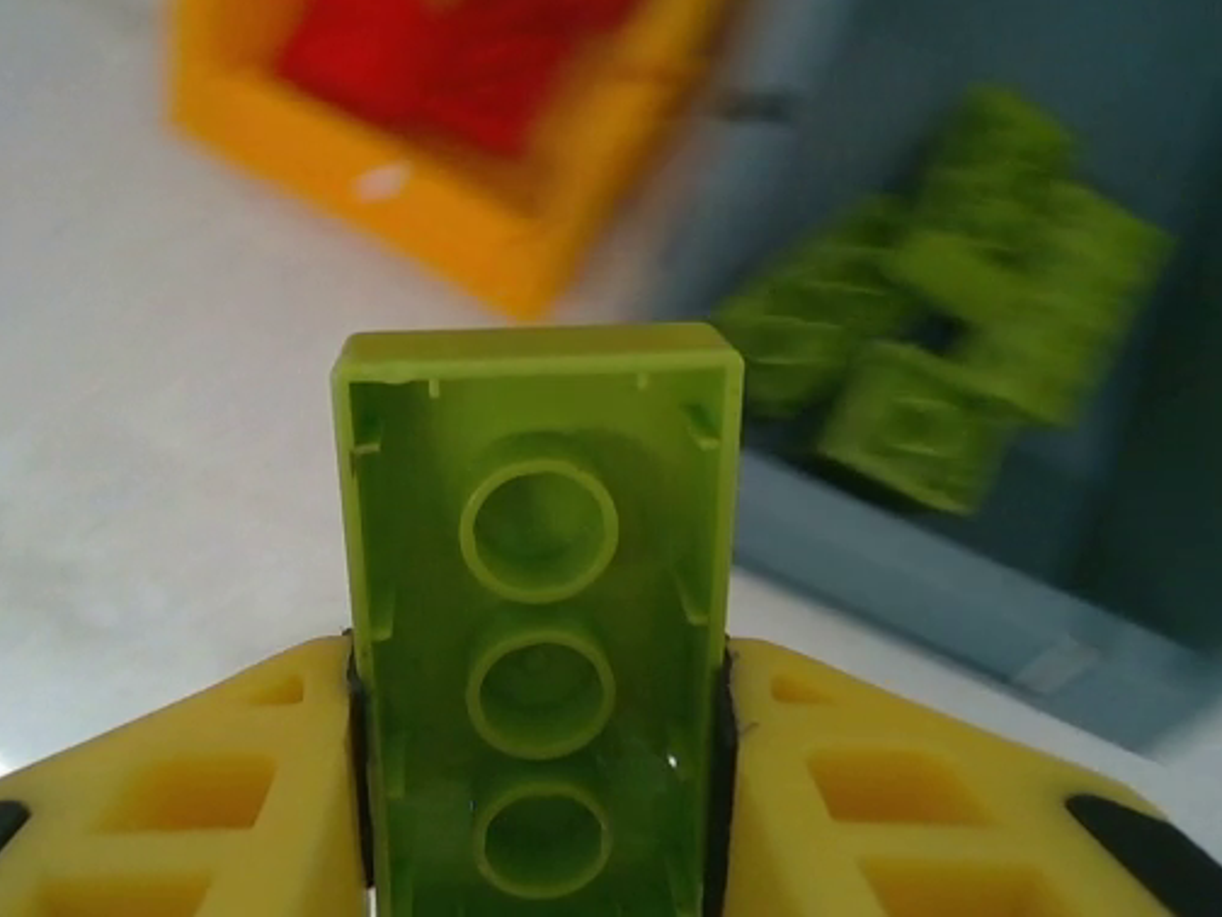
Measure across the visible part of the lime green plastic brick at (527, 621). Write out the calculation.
True size ≈ 3.0 cm
Edges: (355, 621), (723, 621)
Size in pixels = 723 − 355 = 368 px
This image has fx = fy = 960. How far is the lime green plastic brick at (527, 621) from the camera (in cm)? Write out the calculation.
Depth = focal length × true size / size in pixels = 960 × 3.0 / 368 = 7.8 cm
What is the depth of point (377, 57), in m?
0.255
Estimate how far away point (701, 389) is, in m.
0.077
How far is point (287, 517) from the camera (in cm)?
27.4
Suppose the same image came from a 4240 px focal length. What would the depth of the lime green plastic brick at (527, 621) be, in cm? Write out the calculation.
Depth = focal length × true size / size in pixels = 4240 × 3.0 / 368 = 34.6 cm
